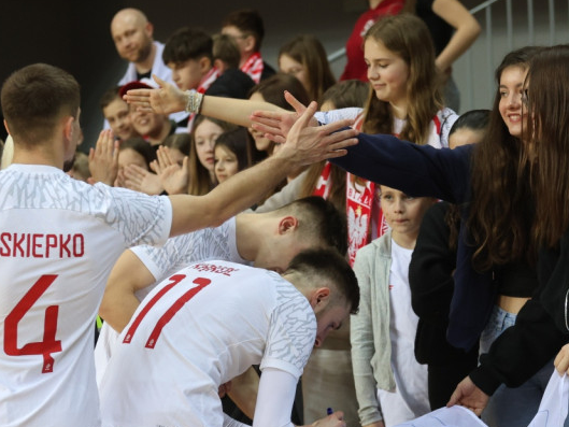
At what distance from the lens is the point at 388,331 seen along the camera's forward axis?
27.9 ft

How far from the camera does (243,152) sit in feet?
33.2

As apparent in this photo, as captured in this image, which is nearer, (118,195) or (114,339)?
(118,195)

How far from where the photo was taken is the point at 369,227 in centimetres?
942

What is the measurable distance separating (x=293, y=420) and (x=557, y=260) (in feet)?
7.04

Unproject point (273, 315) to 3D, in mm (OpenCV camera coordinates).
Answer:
(-27, 257, 6185)

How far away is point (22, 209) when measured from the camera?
592 centimetres

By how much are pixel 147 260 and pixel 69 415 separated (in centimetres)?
150

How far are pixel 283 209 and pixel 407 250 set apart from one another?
874mm

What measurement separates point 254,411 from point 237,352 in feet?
1.68

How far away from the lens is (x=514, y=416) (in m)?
6.98

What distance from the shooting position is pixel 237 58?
13.4 m

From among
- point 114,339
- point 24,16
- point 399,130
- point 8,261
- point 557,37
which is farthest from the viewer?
point 24,16

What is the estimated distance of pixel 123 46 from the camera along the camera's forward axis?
45.8ft

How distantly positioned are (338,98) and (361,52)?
3.02 meters

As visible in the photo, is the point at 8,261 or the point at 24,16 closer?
the point at 8,261

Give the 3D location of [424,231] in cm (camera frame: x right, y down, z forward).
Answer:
(43, 6, 753)

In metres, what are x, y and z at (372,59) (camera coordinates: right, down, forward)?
(0.32, -0.56, 8.92)

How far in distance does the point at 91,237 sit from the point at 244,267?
601 mm

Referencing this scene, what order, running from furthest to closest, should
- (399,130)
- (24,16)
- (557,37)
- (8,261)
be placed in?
1. (24,16)
2. (557,37)
3. (399,130)
4. (8,261)

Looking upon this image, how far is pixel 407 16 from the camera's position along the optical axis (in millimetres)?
8967

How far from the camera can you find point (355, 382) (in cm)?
889

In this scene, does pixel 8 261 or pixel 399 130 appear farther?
pixel 399 130
